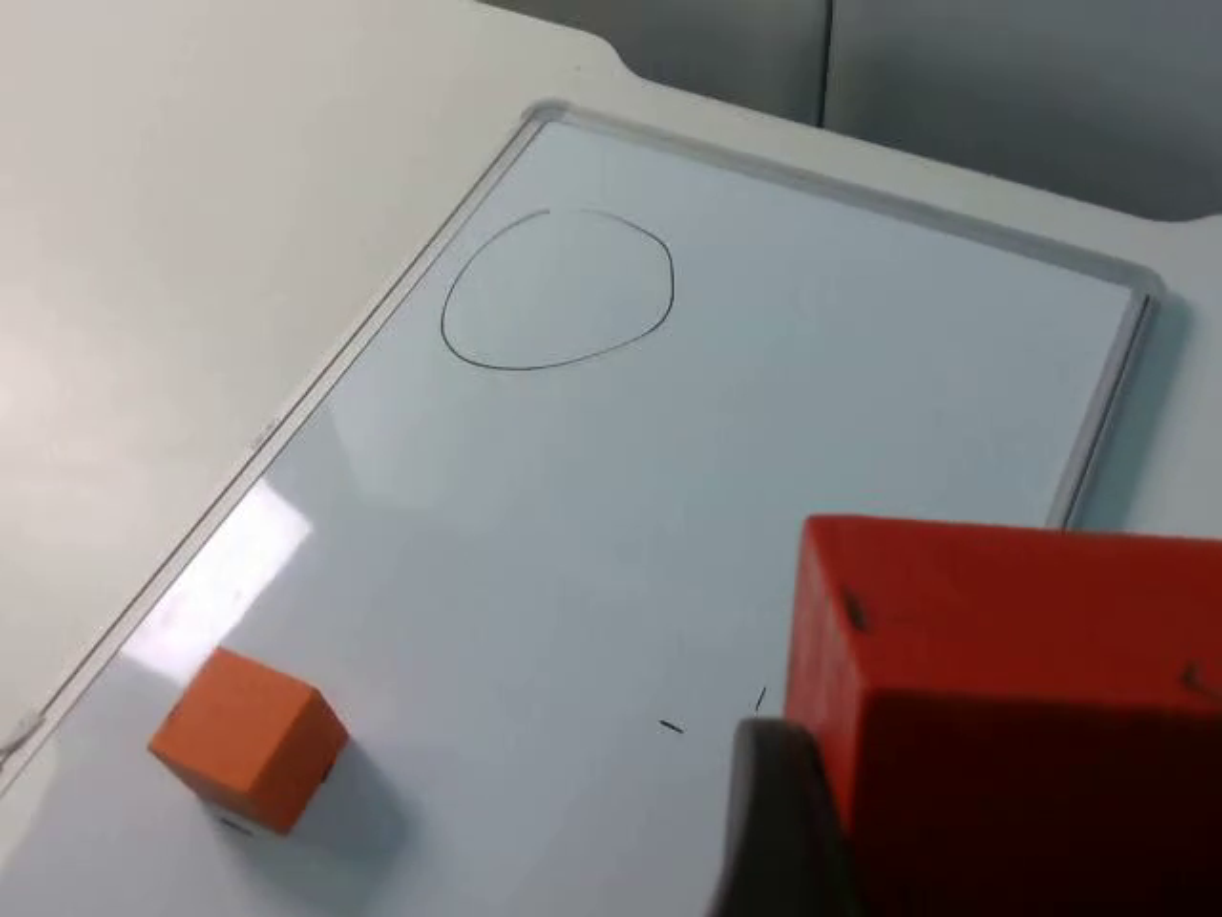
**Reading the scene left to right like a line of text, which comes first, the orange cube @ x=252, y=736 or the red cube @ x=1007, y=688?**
the orange cube

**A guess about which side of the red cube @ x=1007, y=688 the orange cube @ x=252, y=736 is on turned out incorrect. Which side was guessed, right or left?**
right

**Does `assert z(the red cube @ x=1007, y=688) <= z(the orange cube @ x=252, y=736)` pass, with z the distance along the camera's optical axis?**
yes

